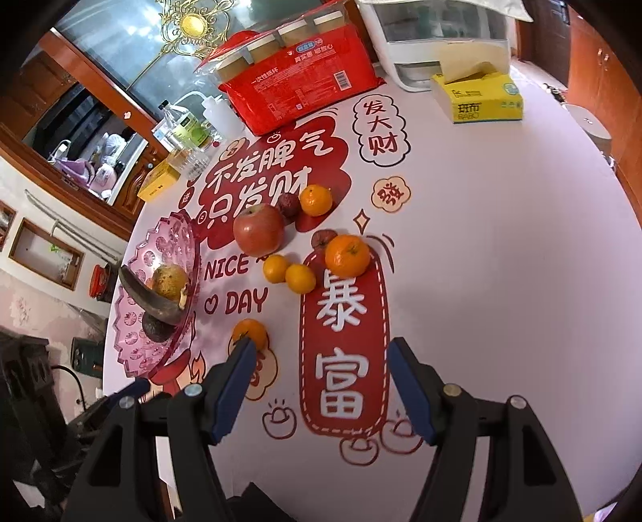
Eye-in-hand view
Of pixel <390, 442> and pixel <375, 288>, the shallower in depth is pixel <390, 442>.
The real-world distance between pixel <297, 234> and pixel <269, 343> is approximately 14.1 cm.
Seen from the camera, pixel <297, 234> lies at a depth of 31.4 cm.
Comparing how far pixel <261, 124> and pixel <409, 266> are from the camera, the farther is pixel <261, 124>.
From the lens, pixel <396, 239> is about 25.8 cm away.
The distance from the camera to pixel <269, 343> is 27.3 cm.
